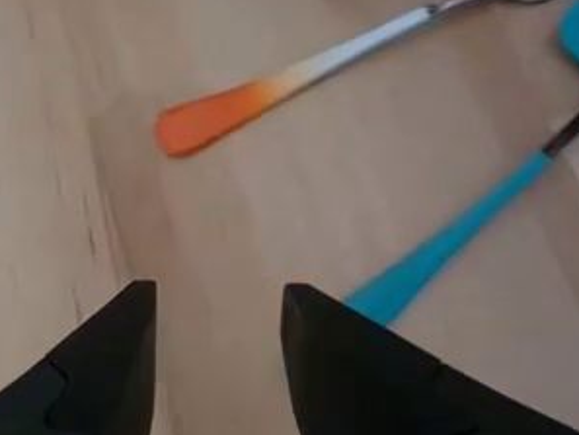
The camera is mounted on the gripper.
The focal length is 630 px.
Q: Camera distance of the surface at column 207, row 237?
A: The surface at column 207, row 237 sits 21 cm from the camera.
Q: Estimate the real-world distance between the surface at column 334, row 49 and the surface at column 14, row 307.
A: The surface at column 14, row 307 lies at a distance from the surface at column 334, row 49 of about 14 cm.
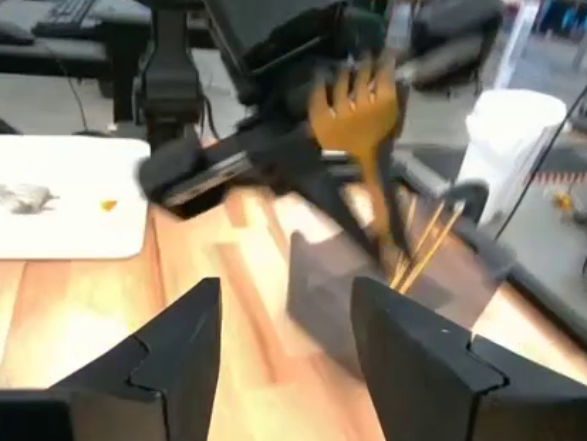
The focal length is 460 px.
Q: Camera distance of the surface at column 330, row 10?
A: The surface at column 330, row 10 sits 18 cm from the camera.
Q: Estimate the real-world distance between the surface at column 276, row 333 and the surface at column 19, row 6.
A: The surface at column 19, row 6 lies at a distance from the surface at column 276, row 333 of about 116 cm.
